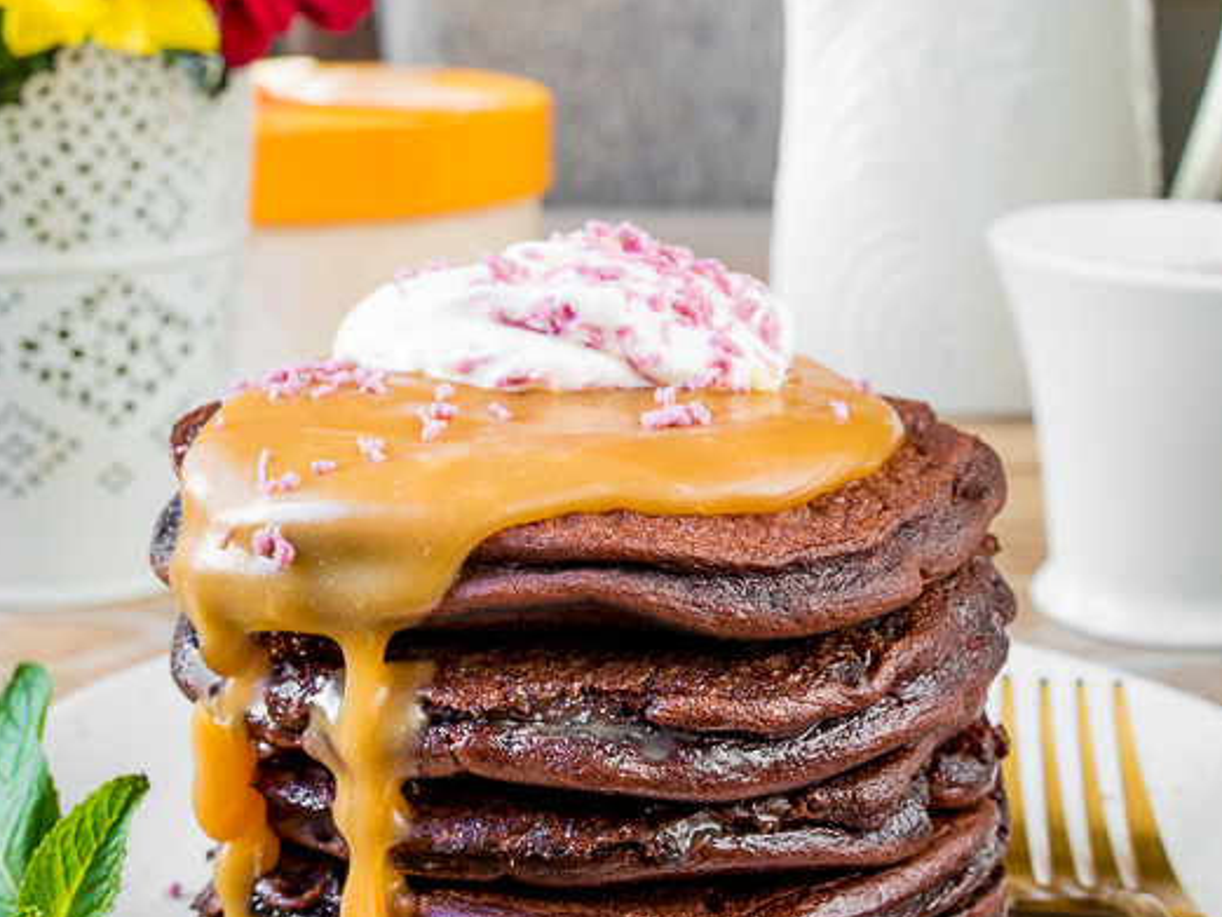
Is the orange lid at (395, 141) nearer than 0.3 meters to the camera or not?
Nope

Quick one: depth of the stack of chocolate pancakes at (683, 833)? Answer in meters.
0.371 meters

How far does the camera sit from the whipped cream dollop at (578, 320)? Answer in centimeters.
41.7 centimeters

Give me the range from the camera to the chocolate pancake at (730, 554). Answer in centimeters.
36.9 centimeters

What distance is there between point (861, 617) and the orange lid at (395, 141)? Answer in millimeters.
381 millimeters

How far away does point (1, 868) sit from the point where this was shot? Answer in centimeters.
42.3 centimeters

